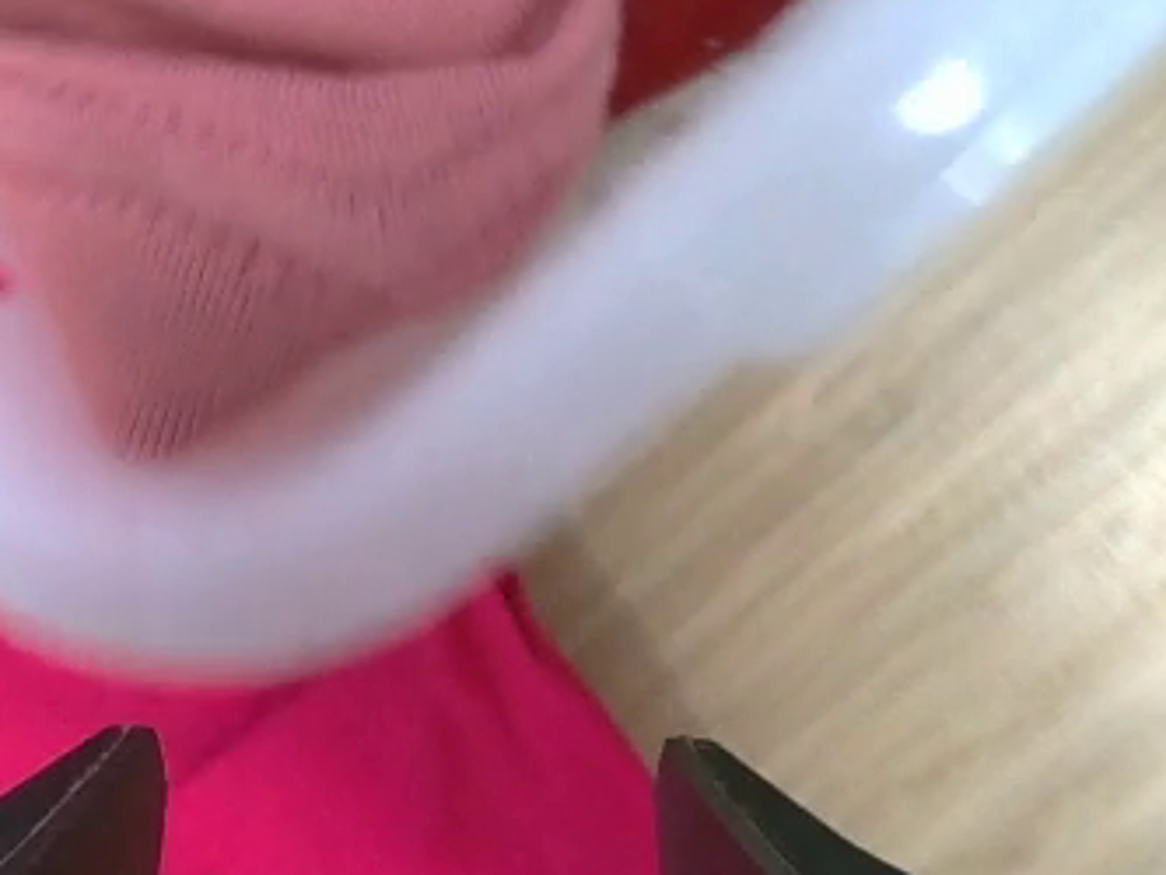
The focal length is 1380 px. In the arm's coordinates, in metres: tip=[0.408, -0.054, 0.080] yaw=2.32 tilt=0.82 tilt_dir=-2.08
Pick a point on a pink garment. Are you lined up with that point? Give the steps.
Pink garment: at (260, 36)
Where the gripper would land if it went straight down: (538, 686)
Error right in the image ~ -0.007 m
Error up in the image ~ 0.073 m
Image right, in the arm's axes = (cos(yaw), sin(yaw)) = (cos(2.32), sin(2.32)) = (-0.681, 0.732)
Image up, in the arm's axes = (-sin(yaw), cos(yaw)) = (-0.732, -0.681)
Move = error right * image right + error up * image up = -0.007 * (-0.681, 0.732) + 0.073 * (-0.732, -0.681) = (-0.049, -0.055) m
Goal = tip + move = (0.408, -0.054) + (-0.049, -0.055) = (0.359, -0.109) m
Distance to move = sqrt((-0.049)**2 + (-0.055)**2) = 0.074 m
Lined up (within 0.02 m)? 0.074 >= 0.02, so no
